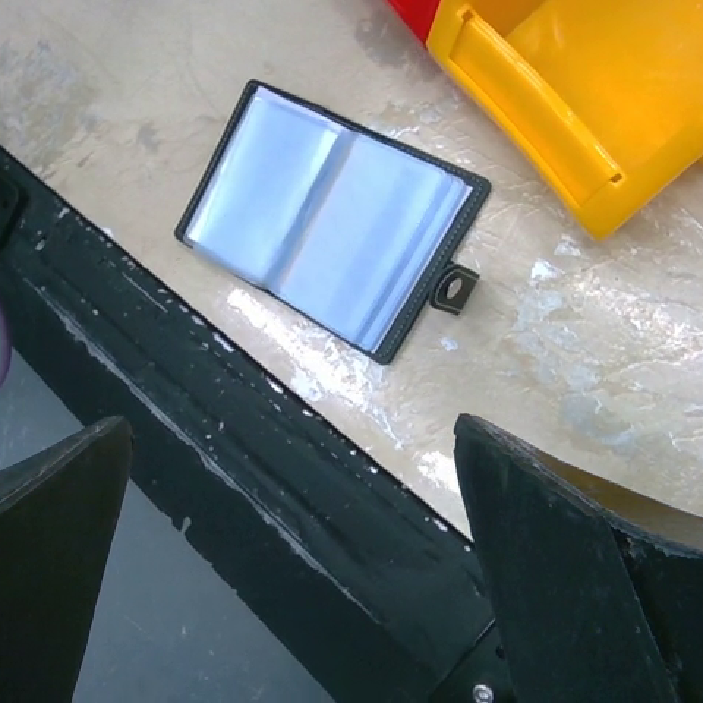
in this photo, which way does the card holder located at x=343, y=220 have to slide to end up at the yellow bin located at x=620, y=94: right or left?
right
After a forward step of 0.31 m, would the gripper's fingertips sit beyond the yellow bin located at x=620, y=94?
Yes.
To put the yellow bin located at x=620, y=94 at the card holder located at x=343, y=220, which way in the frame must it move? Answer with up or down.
down
